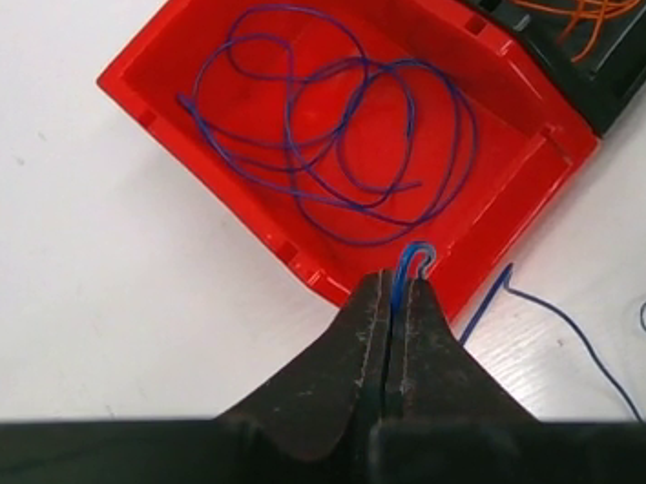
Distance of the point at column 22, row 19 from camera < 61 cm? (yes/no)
yes
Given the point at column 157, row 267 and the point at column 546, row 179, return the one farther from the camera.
point at column 157, row 267
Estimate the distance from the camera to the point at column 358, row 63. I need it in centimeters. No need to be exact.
36
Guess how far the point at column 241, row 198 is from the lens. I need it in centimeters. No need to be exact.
29
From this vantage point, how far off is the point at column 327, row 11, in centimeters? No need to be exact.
37
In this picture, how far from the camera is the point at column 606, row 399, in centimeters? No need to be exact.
29
